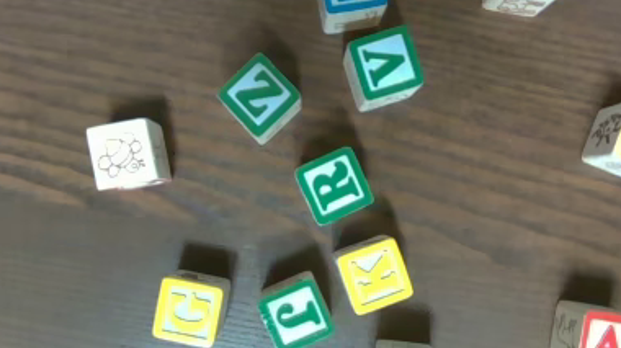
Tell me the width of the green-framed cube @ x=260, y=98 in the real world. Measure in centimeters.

~3.3 centimeters

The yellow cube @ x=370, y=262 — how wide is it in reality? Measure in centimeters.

~3.0 centimeters

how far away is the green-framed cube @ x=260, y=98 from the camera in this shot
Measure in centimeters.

~25.2 centimeters

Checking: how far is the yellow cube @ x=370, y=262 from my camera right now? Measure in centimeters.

~25.6 centimeters

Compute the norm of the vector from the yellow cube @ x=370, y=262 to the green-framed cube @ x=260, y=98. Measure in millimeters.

~94 millimeters

